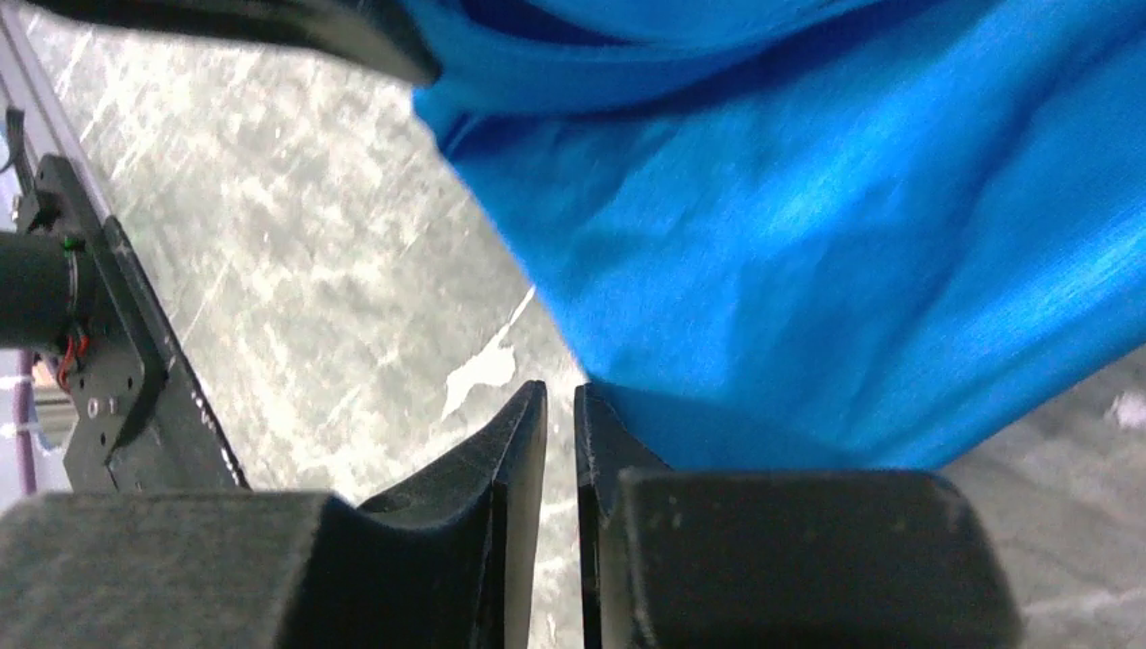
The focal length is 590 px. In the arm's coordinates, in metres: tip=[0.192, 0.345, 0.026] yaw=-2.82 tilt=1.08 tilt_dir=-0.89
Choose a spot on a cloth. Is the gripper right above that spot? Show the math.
Cloth: pixel (810, 192)
Going straight down, the gripper lands at: (586, 394)
Offset right in the image: about 0.059 m
Offset up in the image: about 0.045 m
Image right, in the arm's axes = (cos(yaw), sin(yaw)) = (cos(-2.82), sin(-2.82)) = (-0.949, -0.316)
Image up, in the arm's axes = (-sin(yaw), cos(yaw)) = (0.316, -0.949)
Move = offset right * image right + offset up * image up = 0.059 * (-0.949, -0.316) + 0.045 * (0.316, -0.949) = (-0.042, -0.061) m
Target = tip + move = (0.192, 0.345) + (-0.042, -0.061) = (0.150, 0.284) m
Distance to move = sqrt((-0.042)^2 + (-0.061)^2) = 0.074 m
Lined up (within 0.02 m)? 0.074 >= 0.02, so no
